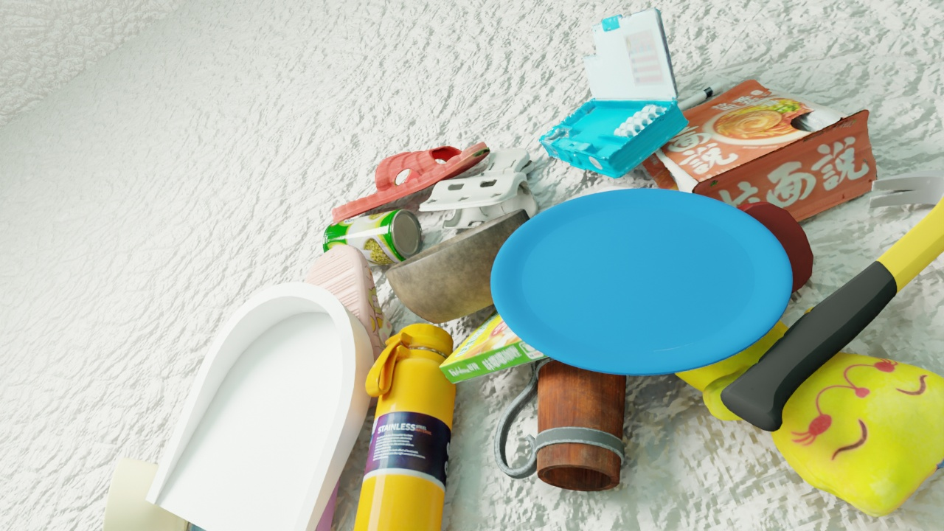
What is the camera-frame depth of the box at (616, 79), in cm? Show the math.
Edge pixels: (659, 10), (580, 168)
Real size across the line of sight ≈ 19.5 cm
Size in pixels = √((659 − 580)² + (168 − 10)²) = 177 px
Focal length ≈ 680 px
Distance = focal length × real size / size in pixels = 680 × 19.5 / 177 = 74.9 cm
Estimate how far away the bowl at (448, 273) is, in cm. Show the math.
Edge pixels: (389, 283), (529, 217)
Real size across the line of sight ≈ 16.3 cm
Size in pixels = √((529 − 389)² + (283 − 217)²) = 155 px
Distance = focal length × real size / size in pixels = 680 × 16.3 / 155 = 71.5 cm
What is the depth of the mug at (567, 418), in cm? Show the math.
Edge pixels: (496, 427), (622, 427)
Real size across the line of sight ≈ 10.8 cm
Size in pixels = 622 − 496 = 126 px
Distance = focal length × real size / size in pixels = 680 × 10.8 / 126 = 58.3 cm
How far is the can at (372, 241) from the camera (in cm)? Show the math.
Edge pixels: (323, 248), (421, 231)
Real size across the line of sight ≈ 13.1 cm
Size in pixels = √((421 − 323)² + (248 − 231)²) = 99 px
Distance = focal length × real size / size in pixels = 680 × 13.1 / 99 = 90.0 cm
